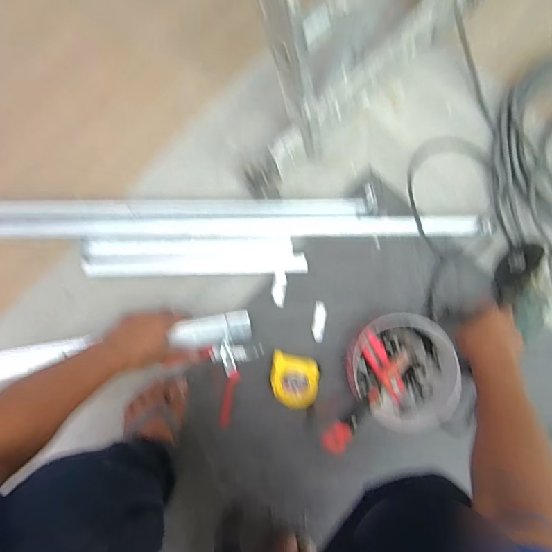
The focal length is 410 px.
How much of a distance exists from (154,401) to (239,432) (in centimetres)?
15.9

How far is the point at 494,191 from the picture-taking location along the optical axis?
753 mm

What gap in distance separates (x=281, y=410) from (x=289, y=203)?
37.8 cm

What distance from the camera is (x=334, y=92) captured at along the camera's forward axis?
712 millimetres

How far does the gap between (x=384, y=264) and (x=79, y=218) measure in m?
0.558

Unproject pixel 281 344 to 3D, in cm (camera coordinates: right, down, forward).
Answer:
(1.1, 12.5, 74.8)

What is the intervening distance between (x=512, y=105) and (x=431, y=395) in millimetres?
555

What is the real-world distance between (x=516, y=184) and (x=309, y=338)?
0.474 m

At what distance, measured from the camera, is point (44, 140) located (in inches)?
31.32

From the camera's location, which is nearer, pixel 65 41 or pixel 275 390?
pixel 275 390

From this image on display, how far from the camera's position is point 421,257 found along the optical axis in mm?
758

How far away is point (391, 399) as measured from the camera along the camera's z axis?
2.383 feet

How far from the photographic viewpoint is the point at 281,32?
525 mm

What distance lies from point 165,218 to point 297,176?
250 millimetres

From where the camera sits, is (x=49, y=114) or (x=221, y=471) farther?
(x=49, y=114)

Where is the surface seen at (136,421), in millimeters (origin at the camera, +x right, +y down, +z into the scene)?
(-226, 236, 662)

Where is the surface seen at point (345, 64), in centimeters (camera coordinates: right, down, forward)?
(11.7, -35.9, 69.1)

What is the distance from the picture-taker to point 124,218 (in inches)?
27.83

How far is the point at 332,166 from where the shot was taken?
2.500 feet

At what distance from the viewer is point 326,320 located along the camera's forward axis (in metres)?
0.752

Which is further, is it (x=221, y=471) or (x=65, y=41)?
(x=65, y=41)
